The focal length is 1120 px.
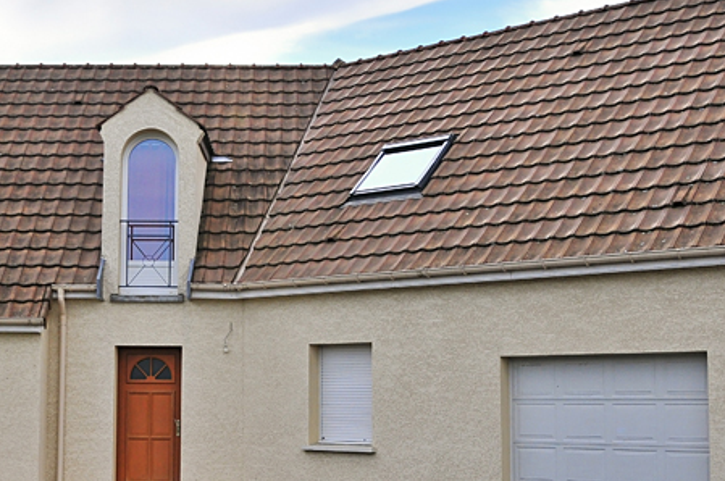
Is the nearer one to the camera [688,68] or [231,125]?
[688,68]

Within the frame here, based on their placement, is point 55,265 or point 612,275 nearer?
point 612,275

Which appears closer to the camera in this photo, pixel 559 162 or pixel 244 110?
pixel 559 162

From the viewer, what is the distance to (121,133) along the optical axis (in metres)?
16.8

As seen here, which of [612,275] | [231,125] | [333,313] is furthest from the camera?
[231,125]

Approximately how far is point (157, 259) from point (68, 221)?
1.64m

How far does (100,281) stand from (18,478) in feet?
9.93

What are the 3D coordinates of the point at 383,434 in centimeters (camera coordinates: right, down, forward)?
(27, 255, 1471)

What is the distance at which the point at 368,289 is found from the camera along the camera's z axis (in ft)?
48.9

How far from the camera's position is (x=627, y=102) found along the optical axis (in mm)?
14951

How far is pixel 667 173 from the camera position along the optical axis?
13332 mm

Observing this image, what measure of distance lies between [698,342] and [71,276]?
8868mm

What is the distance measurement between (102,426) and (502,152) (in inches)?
272

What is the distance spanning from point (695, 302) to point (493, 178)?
364cm

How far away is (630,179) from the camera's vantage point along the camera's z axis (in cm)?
1361

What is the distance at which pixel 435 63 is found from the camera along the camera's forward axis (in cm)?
1865

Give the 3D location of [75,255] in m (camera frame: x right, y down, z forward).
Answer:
(-4.30, 0.23, 16.58)

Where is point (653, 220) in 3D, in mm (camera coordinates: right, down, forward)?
(3236, -222, 12797)

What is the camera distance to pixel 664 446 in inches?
494

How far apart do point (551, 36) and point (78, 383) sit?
8811mm

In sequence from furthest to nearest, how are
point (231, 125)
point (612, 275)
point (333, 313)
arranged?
point (231, 125) > point (333, 313) > point (612, 275)

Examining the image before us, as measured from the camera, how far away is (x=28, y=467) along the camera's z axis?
15451 mm

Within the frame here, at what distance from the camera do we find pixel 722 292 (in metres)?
12.0
